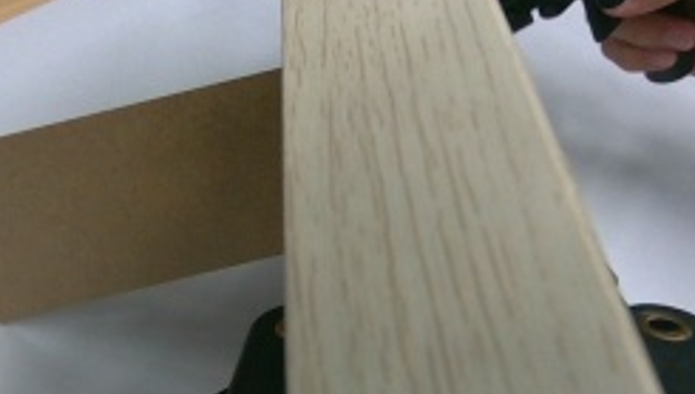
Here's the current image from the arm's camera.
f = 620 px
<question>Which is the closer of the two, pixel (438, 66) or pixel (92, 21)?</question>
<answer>pixel (438, 66)</answer>
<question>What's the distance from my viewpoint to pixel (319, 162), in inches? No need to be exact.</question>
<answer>3</answer>
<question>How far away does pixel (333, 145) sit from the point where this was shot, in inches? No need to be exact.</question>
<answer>3</answer>
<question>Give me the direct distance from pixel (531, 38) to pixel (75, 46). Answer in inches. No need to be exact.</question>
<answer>11</answer>
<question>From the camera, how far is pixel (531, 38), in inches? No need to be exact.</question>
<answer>17</answer>
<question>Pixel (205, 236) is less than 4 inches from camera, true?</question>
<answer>Nope</answer>
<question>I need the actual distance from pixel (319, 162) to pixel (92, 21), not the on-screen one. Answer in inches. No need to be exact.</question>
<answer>12</answer>
